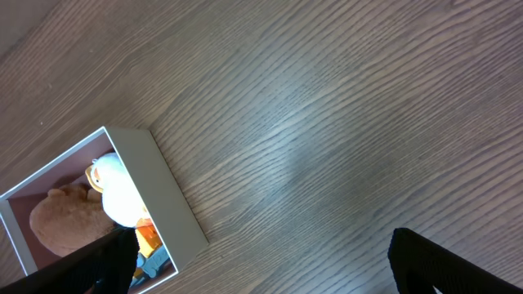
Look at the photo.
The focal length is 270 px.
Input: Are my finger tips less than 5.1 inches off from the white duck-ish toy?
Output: No.
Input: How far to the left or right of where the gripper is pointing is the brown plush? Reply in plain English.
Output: Just about 9.5 inches left.
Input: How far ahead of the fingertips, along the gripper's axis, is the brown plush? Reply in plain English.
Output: 7.5 inches along the approach axis.
